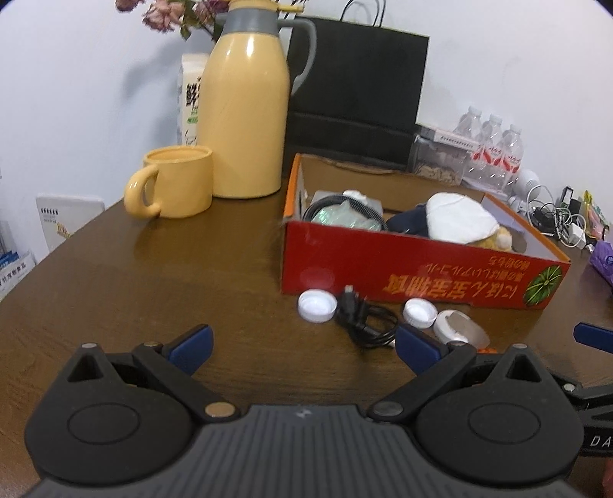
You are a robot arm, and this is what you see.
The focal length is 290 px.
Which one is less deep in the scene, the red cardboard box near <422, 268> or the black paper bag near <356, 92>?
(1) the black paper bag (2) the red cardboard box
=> 2
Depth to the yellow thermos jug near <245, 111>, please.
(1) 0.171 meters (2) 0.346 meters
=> 2
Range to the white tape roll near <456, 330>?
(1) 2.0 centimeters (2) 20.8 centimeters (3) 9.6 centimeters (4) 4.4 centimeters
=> 2
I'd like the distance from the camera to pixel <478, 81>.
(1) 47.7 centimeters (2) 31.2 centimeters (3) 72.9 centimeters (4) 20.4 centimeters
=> 1
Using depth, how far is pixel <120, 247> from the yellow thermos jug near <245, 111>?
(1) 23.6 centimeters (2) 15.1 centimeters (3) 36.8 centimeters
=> 1
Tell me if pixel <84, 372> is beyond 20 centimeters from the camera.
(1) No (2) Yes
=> 1
